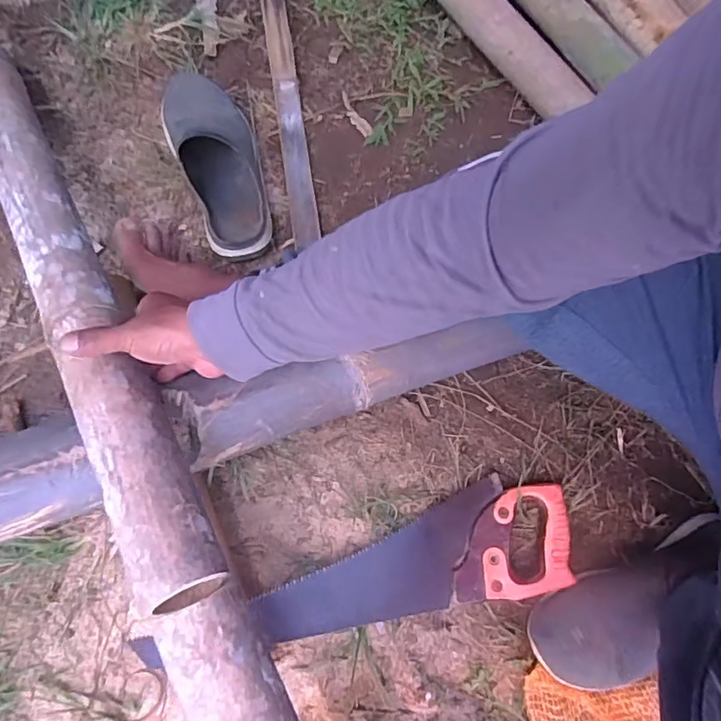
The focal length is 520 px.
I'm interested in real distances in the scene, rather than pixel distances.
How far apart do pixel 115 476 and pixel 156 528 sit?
0.058 m

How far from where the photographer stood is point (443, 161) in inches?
29.47

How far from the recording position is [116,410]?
0.448m

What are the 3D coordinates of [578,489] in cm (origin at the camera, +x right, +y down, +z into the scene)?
(26.0, 15.3, 59.9)

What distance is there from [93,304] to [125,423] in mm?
136

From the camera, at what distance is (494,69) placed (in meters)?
0.790

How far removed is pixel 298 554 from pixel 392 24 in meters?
0.778

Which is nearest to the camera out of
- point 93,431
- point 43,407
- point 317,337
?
point 317,337

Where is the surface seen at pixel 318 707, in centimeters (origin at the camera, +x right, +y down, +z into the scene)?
(-4.2, 36.0, 53.5)

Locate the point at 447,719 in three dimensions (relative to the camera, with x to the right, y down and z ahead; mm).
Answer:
(92, 373, 528)

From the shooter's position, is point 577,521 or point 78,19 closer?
point 577,521

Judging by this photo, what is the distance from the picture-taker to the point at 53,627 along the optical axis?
1.996 feet

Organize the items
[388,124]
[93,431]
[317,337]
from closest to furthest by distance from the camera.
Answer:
[317,337]
[93,431]
[388,124]

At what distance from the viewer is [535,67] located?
74.3 cm

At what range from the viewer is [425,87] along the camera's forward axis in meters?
0.775

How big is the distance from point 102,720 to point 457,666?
0.387m

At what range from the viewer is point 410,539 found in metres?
0.557

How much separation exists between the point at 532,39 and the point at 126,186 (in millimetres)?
609

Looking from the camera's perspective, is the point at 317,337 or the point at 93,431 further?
the point at 93,431

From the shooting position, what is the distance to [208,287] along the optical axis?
0.605 m

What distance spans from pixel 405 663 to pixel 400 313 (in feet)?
1.307

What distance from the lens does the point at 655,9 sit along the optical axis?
0.665m

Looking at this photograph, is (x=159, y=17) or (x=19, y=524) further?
(x=159, y=17)
